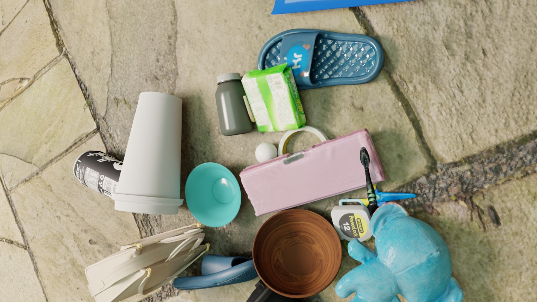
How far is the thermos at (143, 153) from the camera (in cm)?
73.7
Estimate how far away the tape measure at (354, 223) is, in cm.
64.3
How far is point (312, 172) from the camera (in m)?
0.625
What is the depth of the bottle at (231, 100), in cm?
70.0
